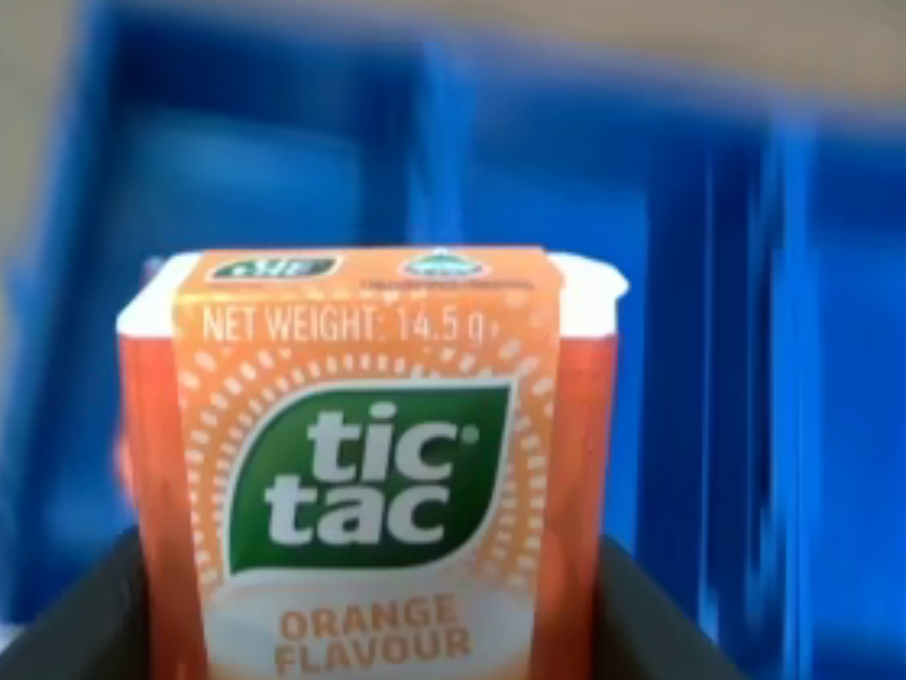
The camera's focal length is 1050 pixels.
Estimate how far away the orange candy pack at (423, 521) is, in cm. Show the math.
Physical span ≈ 3.3 cm
Endpoints: (140, 521), (596, 521)
Apparent span = 596 - 140 = 456 px
Depth = focal length × physical span / apparent span = 1050 × 3.3 / 456 = 7.6 cm
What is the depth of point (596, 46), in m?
0.395
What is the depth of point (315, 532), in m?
0.074
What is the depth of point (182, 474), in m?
0.074
